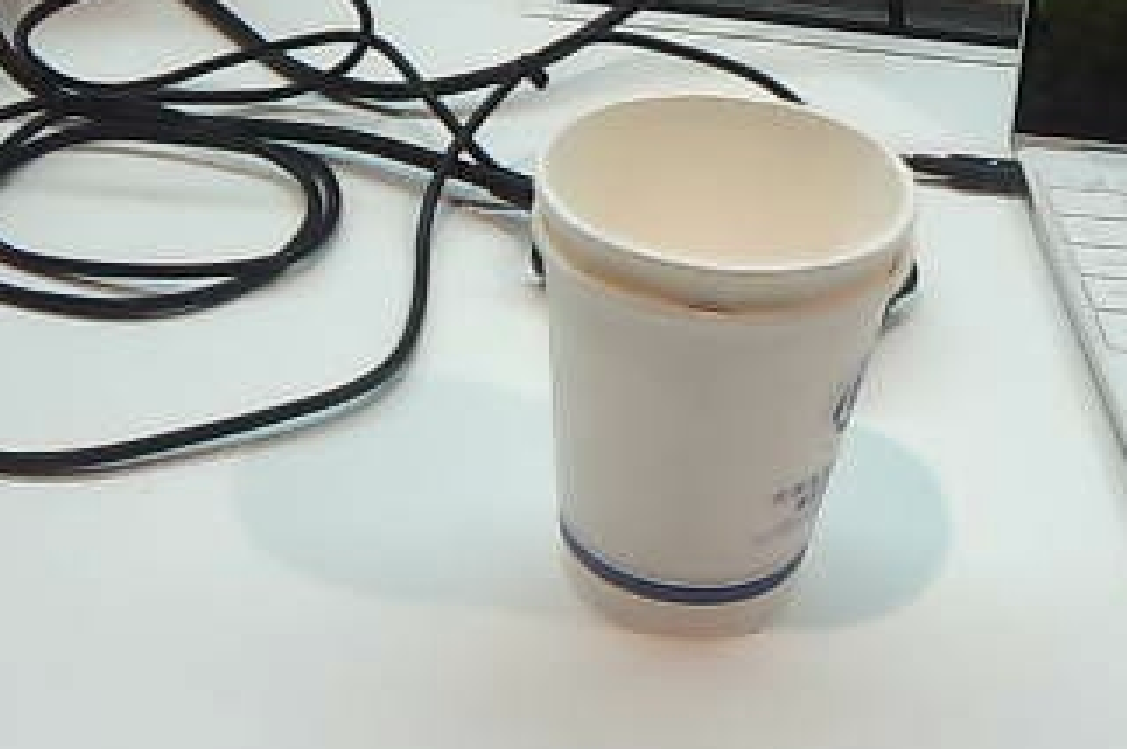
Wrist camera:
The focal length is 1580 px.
Do you know how wide the paper cup is? Round it. Reply in plain English.
Answer:
Side to side, the width of the paper cup is about 6 cm.
longest dimension the paper cup
Round it. Reply in plain English.
Answer:
The real-world length of the paper cup comes to approximately 11 cm.
